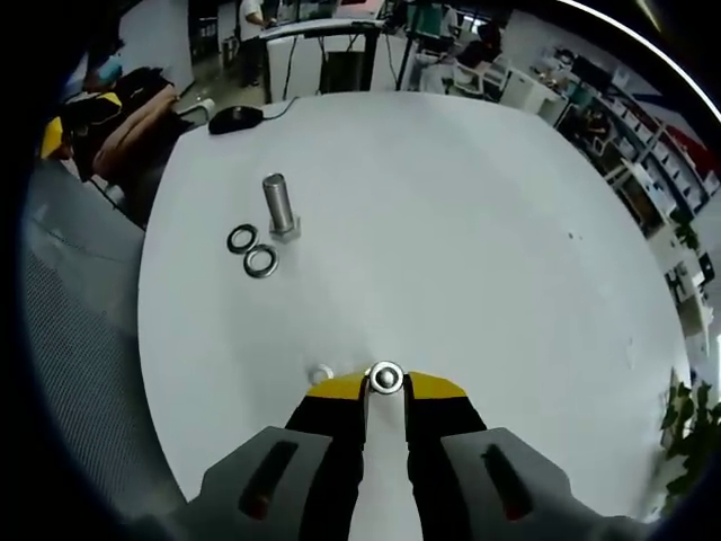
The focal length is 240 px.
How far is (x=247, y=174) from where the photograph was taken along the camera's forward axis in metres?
0.264

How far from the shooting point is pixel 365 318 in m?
0.196

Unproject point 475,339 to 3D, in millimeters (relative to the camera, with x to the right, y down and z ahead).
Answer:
(91, 64, 198)

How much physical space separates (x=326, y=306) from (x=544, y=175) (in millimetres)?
490

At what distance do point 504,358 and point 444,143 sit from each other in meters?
0.339

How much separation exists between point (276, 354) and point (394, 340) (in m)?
0.097

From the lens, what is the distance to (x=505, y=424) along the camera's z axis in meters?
0.159

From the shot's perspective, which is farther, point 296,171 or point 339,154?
point 339,154

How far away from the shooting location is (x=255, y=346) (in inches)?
6.73

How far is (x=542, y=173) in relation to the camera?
0.380 metres

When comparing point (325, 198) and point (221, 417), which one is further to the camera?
point (325, 198)

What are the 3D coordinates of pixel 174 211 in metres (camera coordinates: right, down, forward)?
(-0.266, -0.077, 0.224)

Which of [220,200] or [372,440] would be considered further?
[220,200]

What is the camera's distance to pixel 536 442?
148mm

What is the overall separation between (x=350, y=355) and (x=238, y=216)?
0.190 meters

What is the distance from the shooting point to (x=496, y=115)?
506 millimetres

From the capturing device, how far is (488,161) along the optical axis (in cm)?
34.9
